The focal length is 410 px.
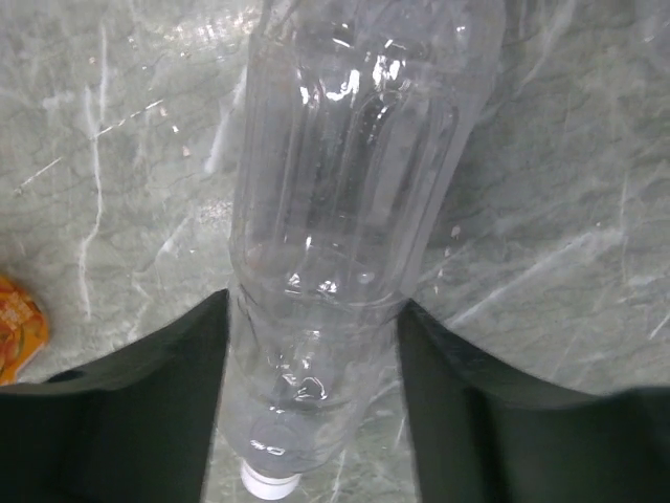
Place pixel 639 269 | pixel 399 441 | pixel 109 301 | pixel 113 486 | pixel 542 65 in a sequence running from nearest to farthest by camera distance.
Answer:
pixel 113 486 → pixel 542 65 → pixel 639 269 → pixel 109 301 → pixel 399 441

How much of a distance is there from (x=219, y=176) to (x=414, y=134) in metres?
0.077

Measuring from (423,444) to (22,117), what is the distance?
0.179m

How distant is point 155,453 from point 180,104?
11.6 cm

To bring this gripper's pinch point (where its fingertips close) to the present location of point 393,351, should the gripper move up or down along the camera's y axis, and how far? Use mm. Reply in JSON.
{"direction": "down", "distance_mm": 30}

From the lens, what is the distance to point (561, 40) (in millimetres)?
132

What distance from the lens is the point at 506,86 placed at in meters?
0.140

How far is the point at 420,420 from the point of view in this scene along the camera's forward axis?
11.2 cm

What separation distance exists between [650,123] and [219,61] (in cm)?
15.3

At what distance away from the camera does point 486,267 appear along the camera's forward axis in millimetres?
176

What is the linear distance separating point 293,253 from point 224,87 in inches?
2.49

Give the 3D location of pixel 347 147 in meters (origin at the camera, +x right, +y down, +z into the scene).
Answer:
(0.004, -0.034, 0.132)

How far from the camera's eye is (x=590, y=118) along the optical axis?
0.472 ft

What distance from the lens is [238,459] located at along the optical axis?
25.1cm

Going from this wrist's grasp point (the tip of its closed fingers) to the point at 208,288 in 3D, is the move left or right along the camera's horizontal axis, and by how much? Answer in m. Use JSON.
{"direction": "left", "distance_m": 0.051}

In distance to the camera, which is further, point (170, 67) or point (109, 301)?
point (109, 301)

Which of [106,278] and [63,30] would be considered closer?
[63,30]

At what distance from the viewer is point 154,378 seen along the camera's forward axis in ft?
0.274

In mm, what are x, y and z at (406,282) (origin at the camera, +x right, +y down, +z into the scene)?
(31, 12, 176)

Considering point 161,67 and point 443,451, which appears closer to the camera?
point 443,451

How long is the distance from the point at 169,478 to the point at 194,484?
2.0 cm

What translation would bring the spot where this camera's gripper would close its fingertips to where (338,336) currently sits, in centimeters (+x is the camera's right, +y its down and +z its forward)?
(0.8, 1.4, 0.7)

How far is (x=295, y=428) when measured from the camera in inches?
6.88

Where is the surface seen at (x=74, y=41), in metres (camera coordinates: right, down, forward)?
(-0.089, -0.073, 0.139)

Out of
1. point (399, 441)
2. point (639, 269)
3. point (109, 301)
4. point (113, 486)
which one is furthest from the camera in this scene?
point (399, 441)

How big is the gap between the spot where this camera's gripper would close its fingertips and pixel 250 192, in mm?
50

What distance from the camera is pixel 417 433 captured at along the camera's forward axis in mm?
115
